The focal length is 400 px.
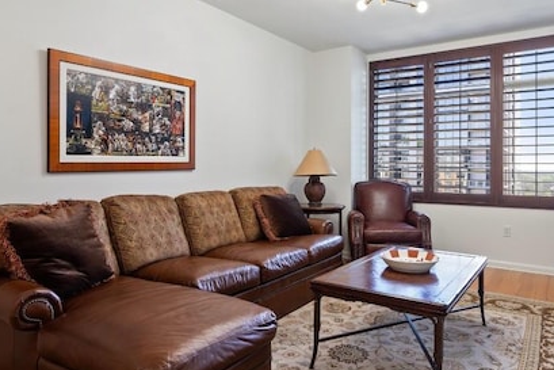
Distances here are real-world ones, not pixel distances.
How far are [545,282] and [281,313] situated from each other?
2.60 m

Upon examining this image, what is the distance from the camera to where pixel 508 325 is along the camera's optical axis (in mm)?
2686

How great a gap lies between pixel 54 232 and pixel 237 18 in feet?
9.04

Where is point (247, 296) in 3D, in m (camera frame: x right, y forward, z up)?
(-0.18, 2.66, -0.72)

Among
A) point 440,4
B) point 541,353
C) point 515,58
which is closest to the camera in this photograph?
point 541,353

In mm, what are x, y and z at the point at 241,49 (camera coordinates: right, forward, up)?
(-339, 4047, 1355)

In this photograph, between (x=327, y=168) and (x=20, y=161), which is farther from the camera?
(x=327, y=168)

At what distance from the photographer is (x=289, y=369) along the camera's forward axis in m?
2.23

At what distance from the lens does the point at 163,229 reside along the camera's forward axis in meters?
2.87

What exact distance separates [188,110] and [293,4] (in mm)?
1314

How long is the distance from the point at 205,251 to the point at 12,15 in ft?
6.20

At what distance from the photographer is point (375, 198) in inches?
177

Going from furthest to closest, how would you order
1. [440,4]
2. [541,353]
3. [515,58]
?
[515,58] → [440,4] → [541,353]

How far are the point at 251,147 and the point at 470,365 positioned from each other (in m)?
2.79

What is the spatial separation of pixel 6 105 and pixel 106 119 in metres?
0.60

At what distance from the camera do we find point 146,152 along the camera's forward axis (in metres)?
3.19

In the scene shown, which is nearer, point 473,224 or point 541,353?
point 541,353

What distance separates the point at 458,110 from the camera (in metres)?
4.41

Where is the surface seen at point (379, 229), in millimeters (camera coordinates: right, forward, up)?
(1025, 3921, -438)

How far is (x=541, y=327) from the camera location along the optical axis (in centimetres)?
265

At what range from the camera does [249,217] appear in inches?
140

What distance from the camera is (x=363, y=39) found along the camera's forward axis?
448cm

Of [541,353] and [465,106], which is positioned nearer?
[541,353]
